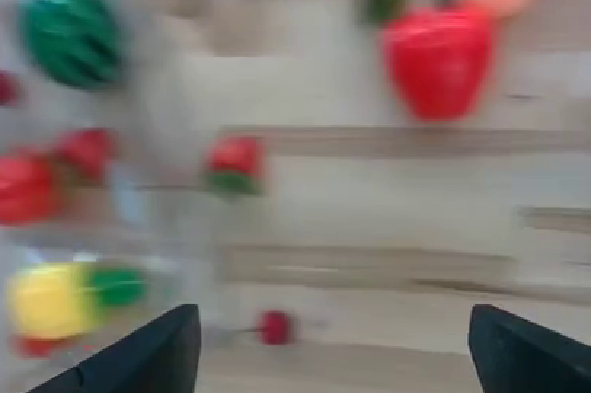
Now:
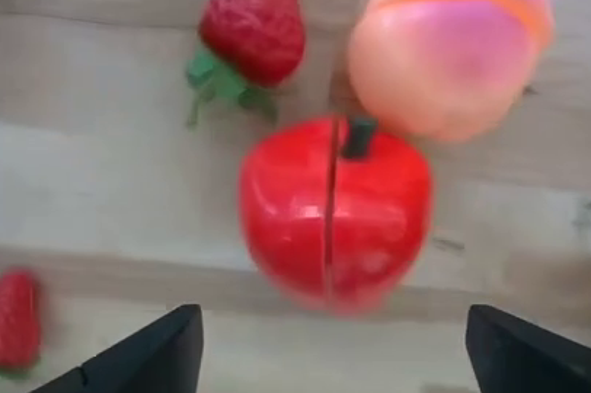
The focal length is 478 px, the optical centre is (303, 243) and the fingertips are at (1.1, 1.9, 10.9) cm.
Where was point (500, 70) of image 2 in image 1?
out of view
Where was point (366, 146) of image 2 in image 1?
[452, 1]
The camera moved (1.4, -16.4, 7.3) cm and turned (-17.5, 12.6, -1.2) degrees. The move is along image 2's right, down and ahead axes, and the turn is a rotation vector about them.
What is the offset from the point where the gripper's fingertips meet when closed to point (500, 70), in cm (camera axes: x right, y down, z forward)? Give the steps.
In image 1: out of view, so can't triangulate
Estimated depth ≈ 12.3 cm
Right of the camera = (x − centre x) × depth / focal length = (500 − 303) × 12.3 / 478 = 5.1 cm
Down from the camera = (y − centre y) × depth / focal length = (70 − 243) × 12.3 / 478 = -4.5 cm
From the fingertips = (right, down, depth) − fingertips = (5.1, -4.5, 12.3) − (1.1, 1.9, 10.9) = (4.0, -6.4, 1.4) cm
Would the fingertips close on that exact spot? no
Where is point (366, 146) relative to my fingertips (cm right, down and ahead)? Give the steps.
In image 1: (452, 1)
Lens distortion: small
Without the rotation = (452, 1) rotated by (17.5, -12.6, 1.2) degrees = (371, -201)
Parallax in y = -201 − 146 = -347 px
Pixels from centre = -201 − 243 = -444 px
Depth = (focal length × move down − pixels from centre × move ahead) / parallax = (478 × (-16.4) − (-444) × 7.3) / (-347) = (-7839.2 − (-3241.2)) / (-347) = -4598 / (-347) = 13.3 cm
Right of the camera = (x − centre x) × depth / focal length = (366 − 303) × 13.3 / 478 = 1.8 cm
Down from the camera = (y − centre y) × depth / focal length = (146 − 243) × 13.3 / 478 = -2.7 cm
From the fingertips = (right, down, depth) − fingertips = (1.8, -2.7, 13.3) − (1.1, 1.9, 10.9) = (0.7, -4.6, 2.4) cm
Would the fingertips close on that exact spot? no
